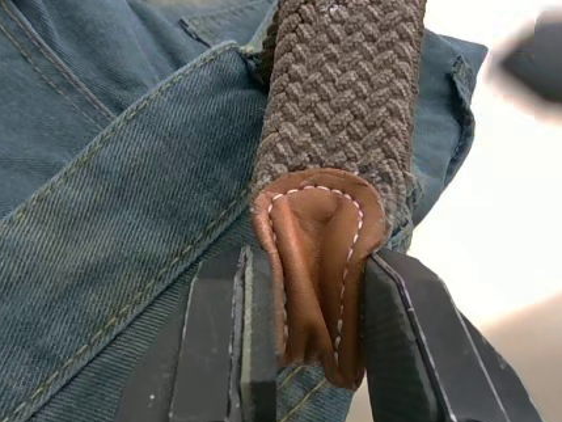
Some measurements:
Query: What is the distance between the camera and the waistband at (62, 256)?
Result: around 14 centimetres
Query: Which object lies further away from the lens, the surface at (218, 271) or the surface at (296, 127)?
Result: the surface at (296, 127)
Query: I'd like to know the distance between the waistband at (62, 256) and the surface at (37, 193).
Result: around 2 centimetres
Query: Okay, the surface at (541, 230) versus the surface at (97, 199): which one's closer to the camera?
Result: the surface at (97, 199)
Query: Let me check the distance from the surface at (330, 341) to the surface at (218, 271).
Result: around 3 centimetres
Query: Seen from the camera, which is farther off, the surface at (37, 193) or the surface at (330, 341)?
Result: the surface at (37, 193)
Query: The surface at (121, 199) — depth?
Result: around 15 centimetres
Query: what is distance between the surface at (296, 127) and the surface at (541, 230)
Result: around 22 centimetres
